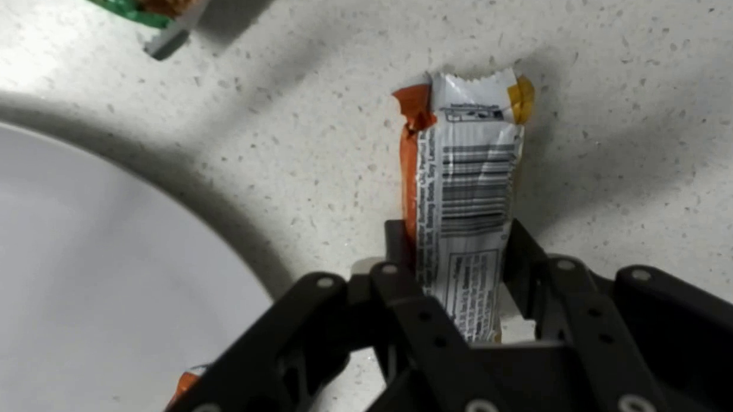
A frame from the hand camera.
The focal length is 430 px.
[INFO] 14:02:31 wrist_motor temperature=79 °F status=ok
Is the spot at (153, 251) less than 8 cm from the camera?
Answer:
no
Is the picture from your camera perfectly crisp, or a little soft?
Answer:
The picture is a little soft, so the fine print is hard to read.
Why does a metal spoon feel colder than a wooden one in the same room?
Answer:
Metal conducts heat away from your skin faster than wood does.
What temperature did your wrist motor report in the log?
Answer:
79 °F
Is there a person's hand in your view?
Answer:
No, there isn't.
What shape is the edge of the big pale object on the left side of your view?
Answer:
Its edge is a smooth, rounded curve.
